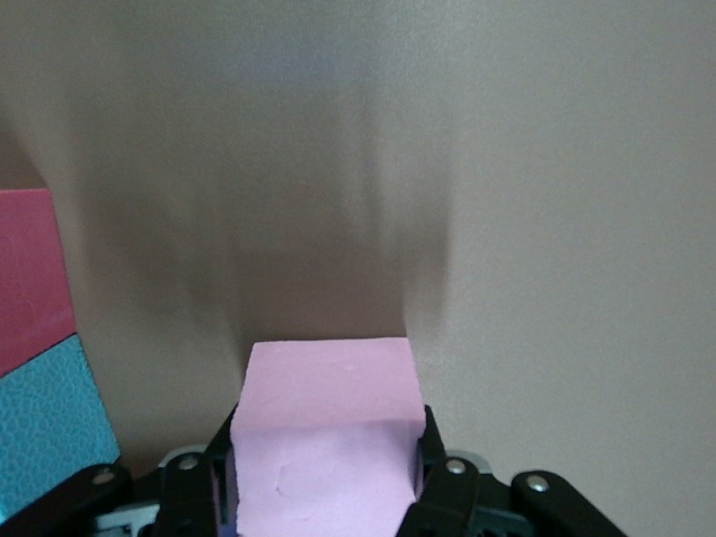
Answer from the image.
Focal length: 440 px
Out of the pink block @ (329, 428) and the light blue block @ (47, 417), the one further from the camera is the light blue block.
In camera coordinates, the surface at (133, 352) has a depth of 7.2 inches.
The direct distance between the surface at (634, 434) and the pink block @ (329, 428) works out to 6.1 inches.
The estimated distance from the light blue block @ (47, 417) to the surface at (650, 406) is 9.7 inches.
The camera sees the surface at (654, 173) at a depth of 6.7 inches.
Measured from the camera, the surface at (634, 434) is 7.7 inches away.
